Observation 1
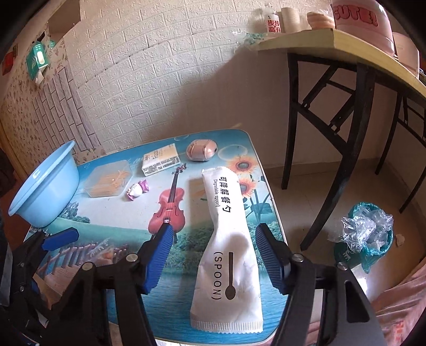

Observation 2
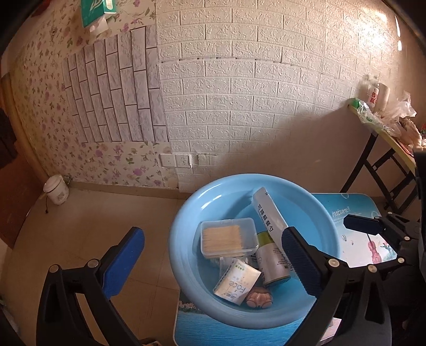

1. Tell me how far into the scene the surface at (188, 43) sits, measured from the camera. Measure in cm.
~46.5 cm.
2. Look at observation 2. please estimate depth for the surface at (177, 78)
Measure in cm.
~57.3 cm.
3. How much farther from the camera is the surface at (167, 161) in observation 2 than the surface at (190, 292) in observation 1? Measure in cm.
77.4 cm.
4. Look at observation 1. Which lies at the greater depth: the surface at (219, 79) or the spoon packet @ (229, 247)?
The surface at (219, 79).
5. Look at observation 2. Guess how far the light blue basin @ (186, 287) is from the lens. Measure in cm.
~15.6 cm.
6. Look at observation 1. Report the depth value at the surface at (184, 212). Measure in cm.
~18.5 cm.
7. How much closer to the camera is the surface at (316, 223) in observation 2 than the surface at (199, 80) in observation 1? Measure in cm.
37.0 cm.
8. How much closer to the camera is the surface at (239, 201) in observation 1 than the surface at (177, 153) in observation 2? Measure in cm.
68.5 cm.
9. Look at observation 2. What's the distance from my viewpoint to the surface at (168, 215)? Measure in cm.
~104.1 cm.
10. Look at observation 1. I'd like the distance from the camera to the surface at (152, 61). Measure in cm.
~52.8 cm.
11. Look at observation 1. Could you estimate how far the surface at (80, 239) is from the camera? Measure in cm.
~17.1 cm.
